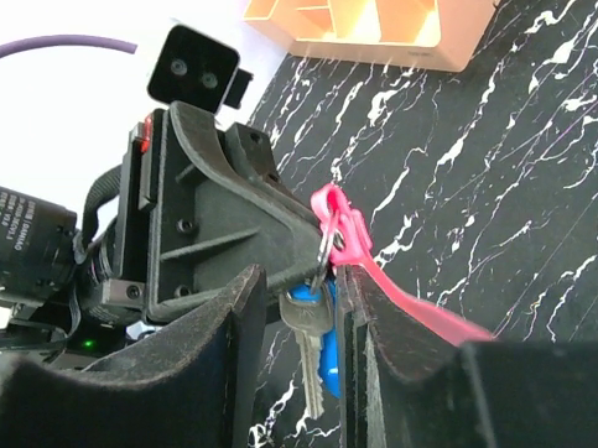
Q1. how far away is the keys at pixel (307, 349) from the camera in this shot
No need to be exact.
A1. about 17cm

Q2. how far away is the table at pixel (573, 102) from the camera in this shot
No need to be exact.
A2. about 33cm

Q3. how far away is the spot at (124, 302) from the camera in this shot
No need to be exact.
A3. about 20cm

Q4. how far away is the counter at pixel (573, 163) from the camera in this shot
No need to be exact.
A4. about 32cm

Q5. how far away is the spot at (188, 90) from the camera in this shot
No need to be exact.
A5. about 26cm

